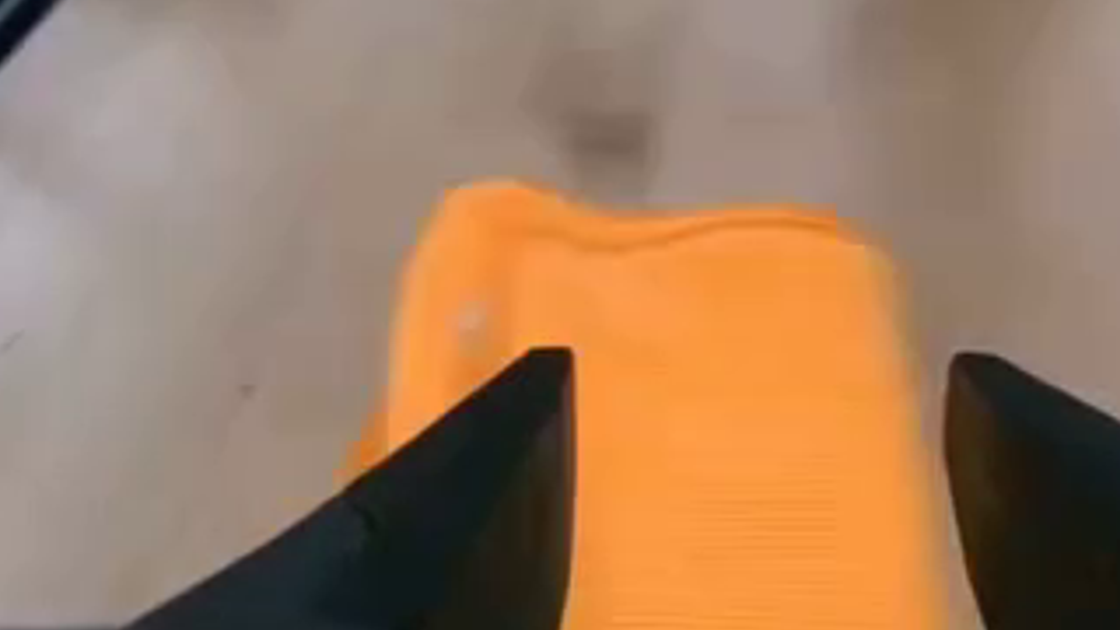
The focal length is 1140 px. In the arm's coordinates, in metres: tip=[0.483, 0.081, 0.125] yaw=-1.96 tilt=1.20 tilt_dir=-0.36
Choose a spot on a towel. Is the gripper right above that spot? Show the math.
Towel: pixel (687, 474)
Spot straight below the gripper: below the image
Offset right in the image: about -0.014 m
Offset up in the image: about 0.071 m
Image right, in the arm's axes = (cos(yaw), sin(yaw)) = (cos(-1.96), sin(-1.96)) = (-0.379, -0.925)
Image up, in the arm's axes = (-sin(yaw), cos(yaw)) = (0.925, -0.379)
Move = offset right * image right + offset up * image up = -0.014 * (-0.379, -0.925) + 0.071 * (0.925, -0.379) = (0.071, -0.014) m
Target = tip + move = (0.483, 0.081) + (0.071, -0.014) = (0.554, 0.067) m
Distance to move = sqrt(0.071^2 + (-0.014)^2) = 0.072 m
Lined up (within 0.02 m)? 0.072 >= 0.02, so no
